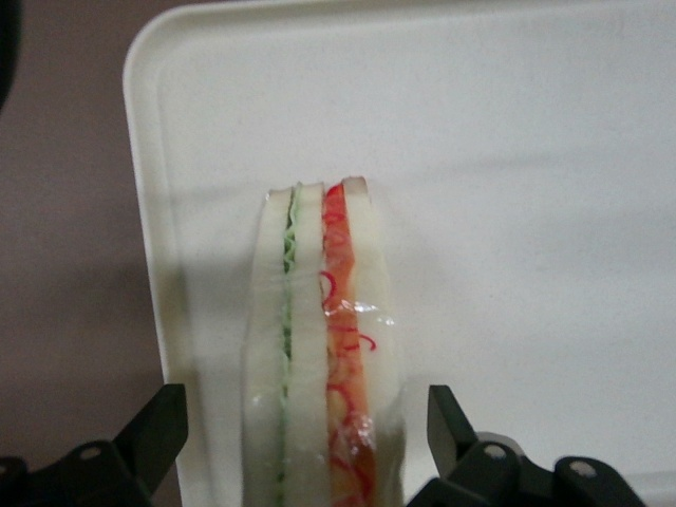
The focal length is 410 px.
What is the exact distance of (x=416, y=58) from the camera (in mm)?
193

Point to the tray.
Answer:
(528,157)

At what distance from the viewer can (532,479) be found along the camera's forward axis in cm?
10.0

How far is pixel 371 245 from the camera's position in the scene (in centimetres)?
17.0

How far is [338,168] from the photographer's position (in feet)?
0.648

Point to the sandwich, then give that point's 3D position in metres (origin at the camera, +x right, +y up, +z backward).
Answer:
(322, 349), at (-0.006, -0.029, -0.134)

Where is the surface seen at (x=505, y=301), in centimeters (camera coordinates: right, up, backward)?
(8.3, -2.1, -20.5)

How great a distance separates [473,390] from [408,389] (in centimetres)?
3.4

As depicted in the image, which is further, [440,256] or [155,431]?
[440,256]

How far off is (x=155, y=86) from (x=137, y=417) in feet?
0.485

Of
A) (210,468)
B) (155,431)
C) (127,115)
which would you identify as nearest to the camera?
(155,431)

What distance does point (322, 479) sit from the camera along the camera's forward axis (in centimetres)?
11.5

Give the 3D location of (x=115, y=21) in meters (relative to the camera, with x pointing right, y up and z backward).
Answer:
(-0.106, 0.112, -0.192)

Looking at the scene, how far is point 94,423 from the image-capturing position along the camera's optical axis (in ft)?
0.691

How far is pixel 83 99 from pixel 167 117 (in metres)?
0.042

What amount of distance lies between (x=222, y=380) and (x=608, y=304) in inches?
7.83

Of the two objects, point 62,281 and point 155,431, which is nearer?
point 155,431

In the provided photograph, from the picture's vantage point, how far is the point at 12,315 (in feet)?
0.672

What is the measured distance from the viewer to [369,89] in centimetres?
19.4
